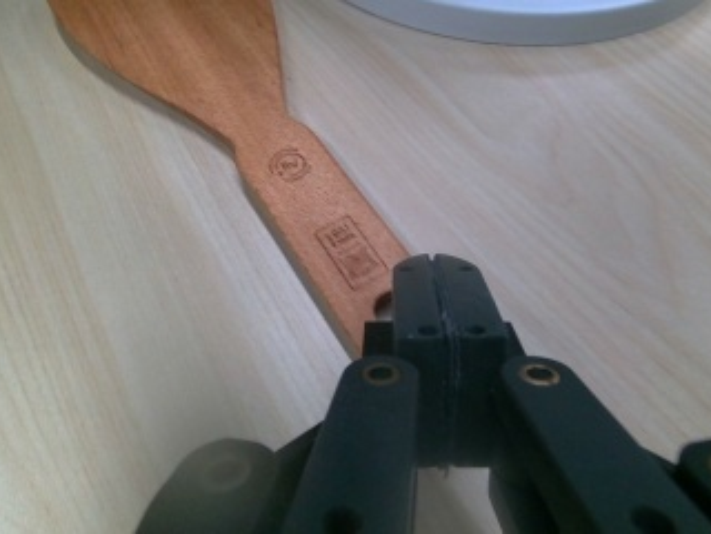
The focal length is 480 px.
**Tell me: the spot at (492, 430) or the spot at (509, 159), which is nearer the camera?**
The spot at (492, 430)

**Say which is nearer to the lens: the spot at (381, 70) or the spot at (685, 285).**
The spot at (685, 285)

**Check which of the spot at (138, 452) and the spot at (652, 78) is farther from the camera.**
The spot at (652, 78)

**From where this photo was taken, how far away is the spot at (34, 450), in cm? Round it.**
11cm

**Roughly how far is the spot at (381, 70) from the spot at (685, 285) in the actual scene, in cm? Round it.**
12cm

